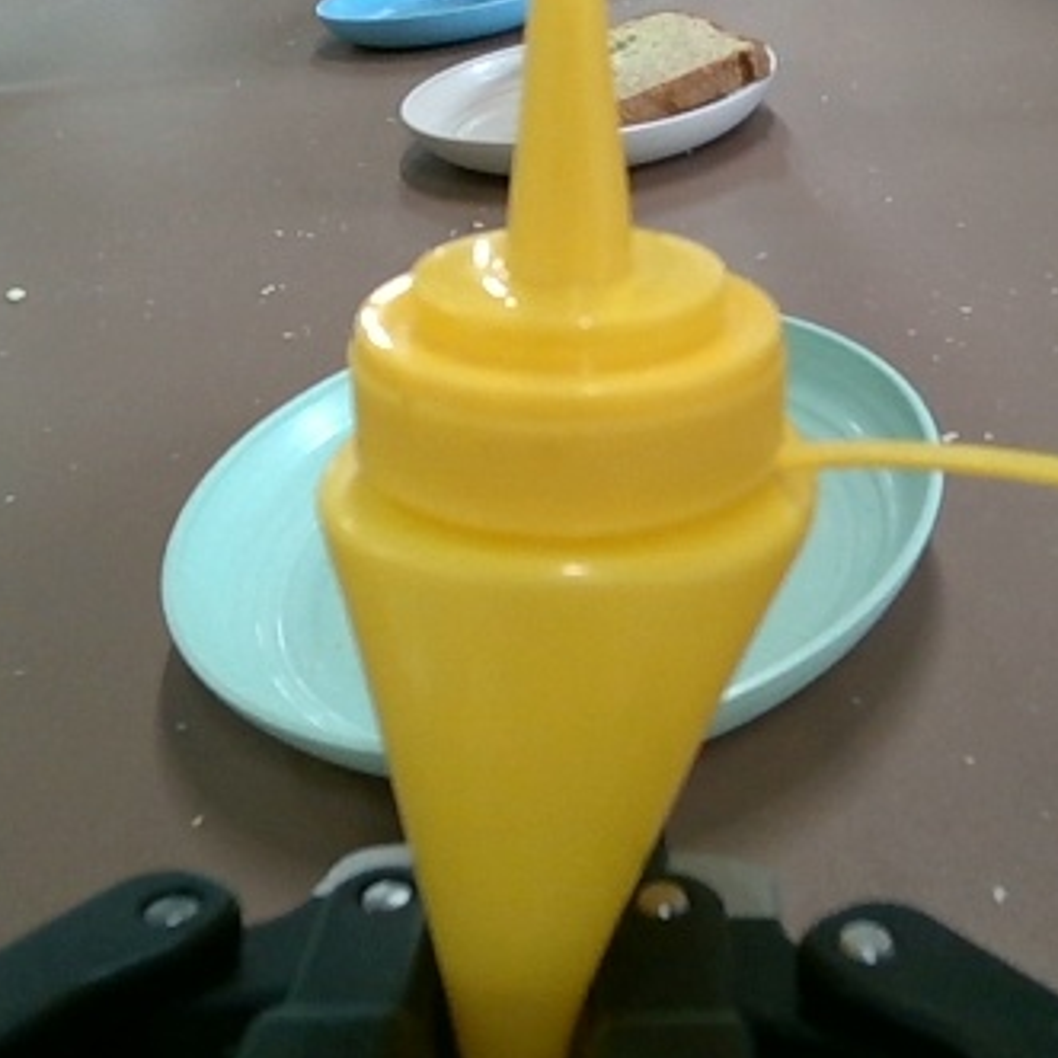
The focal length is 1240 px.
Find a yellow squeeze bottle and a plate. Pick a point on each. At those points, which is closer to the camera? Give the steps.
Yellow squeeze bottle: at (560, 506), depth ≈ 9.7 cm
Plate: at (250, 586), depth ≈ 31.7 cm
Depths: 9.7 < 31.7
Closer to the camera: yellow squeeze bottle
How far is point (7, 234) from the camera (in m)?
0.627
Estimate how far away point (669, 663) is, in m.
0.102
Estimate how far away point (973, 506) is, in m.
0.333
